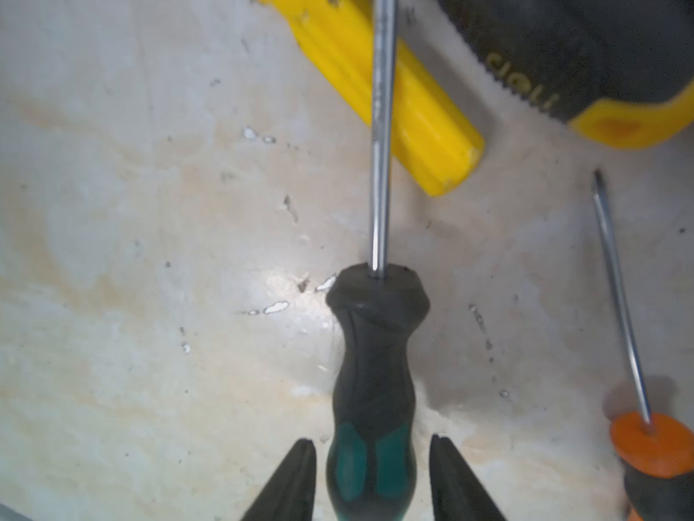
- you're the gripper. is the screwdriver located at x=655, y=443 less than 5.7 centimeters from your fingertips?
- No
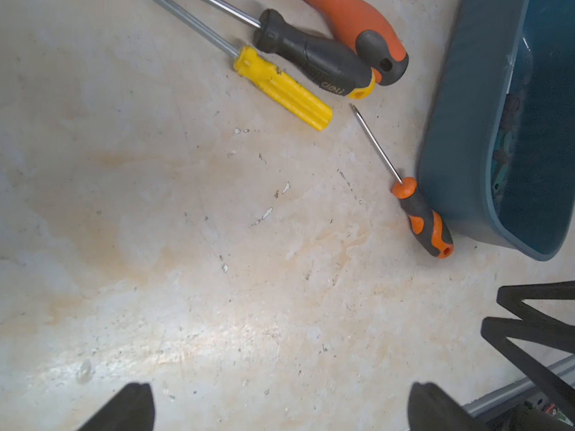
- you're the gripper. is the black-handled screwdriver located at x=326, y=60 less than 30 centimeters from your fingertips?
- Yes
